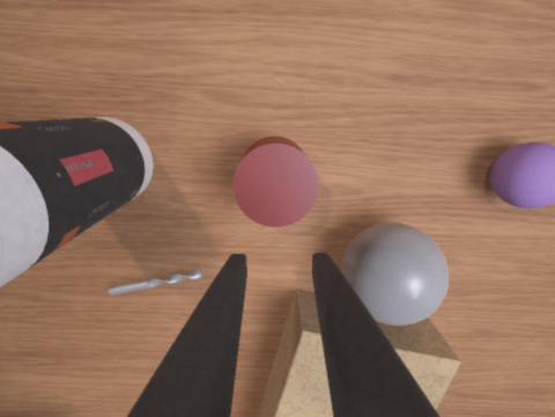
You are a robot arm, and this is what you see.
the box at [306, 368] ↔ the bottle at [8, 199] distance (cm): 19
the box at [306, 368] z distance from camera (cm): 21
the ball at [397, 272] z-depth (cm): 18
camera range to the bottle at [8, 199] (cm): 10
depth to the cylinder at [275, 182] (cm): 18
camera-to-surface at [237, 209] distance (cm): 23
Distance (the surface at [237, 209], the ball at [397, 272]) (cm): 12
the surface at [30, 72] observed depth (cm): 20
